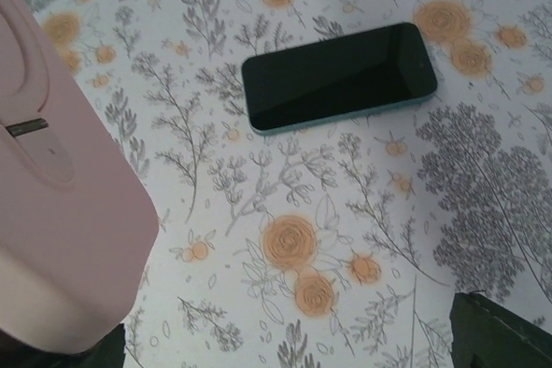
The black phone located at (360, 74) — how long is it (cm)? 14.5 cm
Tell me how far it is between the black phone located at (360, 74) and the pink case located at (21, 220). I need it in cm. 28.1 cm
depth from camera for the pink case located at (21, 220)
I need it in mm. 69 mm
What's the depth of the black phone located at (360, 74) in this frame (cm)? 31.3 cm
